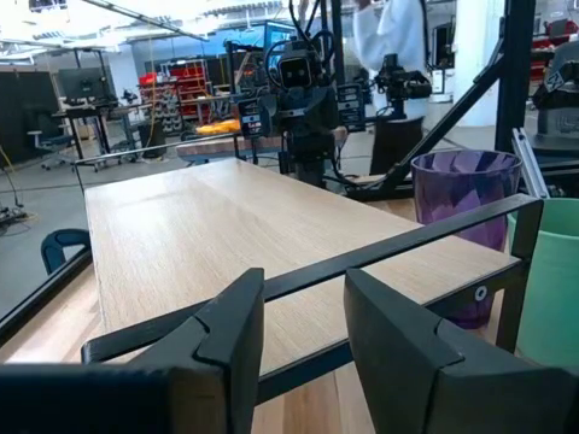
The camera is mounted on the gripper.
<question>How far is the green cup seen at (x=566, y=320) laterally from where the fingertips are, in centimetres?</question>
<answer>Right by 21cm</answer>
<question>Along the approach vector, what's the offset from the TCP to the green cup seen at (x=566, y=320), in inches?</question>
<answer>Around 6in</answer>
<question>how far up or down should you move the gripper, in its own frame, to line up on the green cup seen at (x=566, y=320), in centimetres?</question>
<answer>Down by 12cm</answer>
